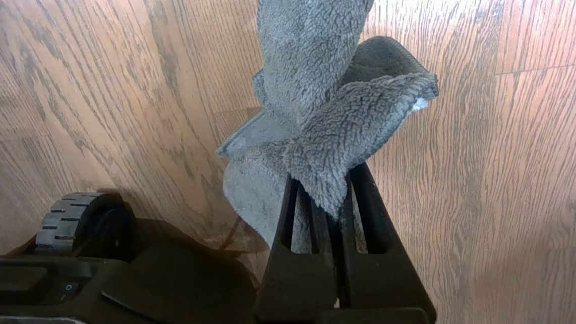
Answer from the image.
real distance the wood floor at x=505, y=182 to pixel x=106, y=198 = 0.596 m
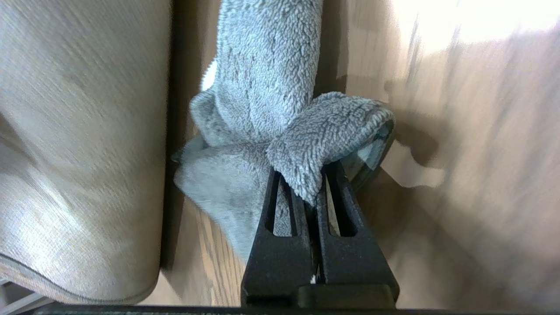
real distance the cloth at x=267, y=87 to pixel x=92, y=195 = 0.197 m
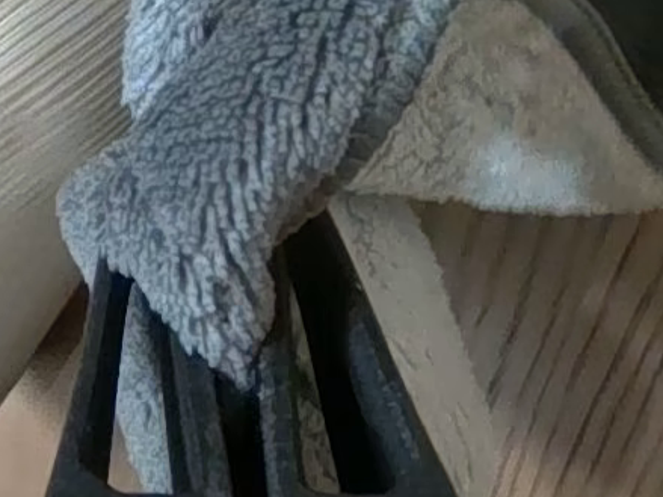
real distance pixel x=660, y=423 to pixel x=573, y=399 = 0.020 m
